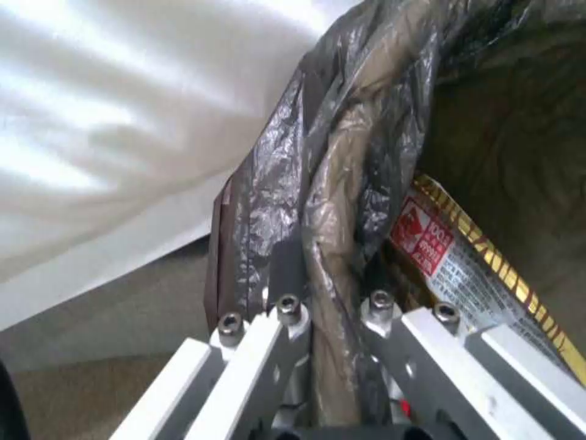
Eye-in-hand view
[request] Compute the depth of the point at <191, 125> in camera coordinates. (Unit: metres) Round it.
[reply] 0.19
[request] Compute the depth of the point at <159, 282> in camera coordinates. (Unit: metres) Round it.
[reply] 0.38
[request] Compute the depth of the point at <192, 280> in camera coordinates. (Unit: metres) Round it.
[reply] 0.40
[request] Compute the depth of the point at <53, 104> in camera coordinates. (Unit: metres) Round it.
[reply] 0.15
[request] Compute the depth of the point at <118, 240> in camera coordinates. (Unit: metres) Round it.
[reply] 0.24
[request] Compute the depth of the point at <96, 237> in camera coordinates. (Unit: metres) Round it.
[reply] 0.24
